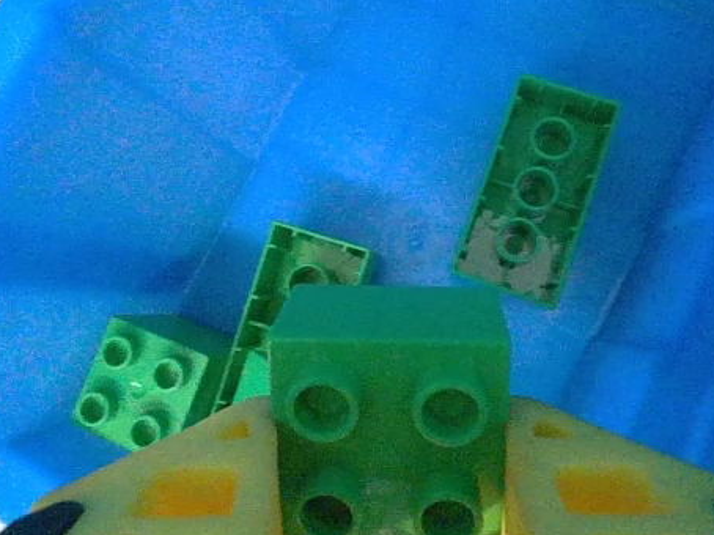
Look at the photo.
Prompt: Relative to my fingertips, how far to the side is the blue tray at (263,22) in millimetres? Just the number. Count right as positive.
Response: -38

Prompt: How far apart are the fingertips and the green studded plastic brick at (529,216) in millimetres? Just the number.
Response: 103

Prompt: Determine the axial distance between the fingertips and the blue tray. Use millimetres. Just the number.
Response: 119

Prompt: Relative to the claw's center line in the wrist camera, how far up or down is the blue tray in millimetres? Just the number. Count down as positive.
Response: -40

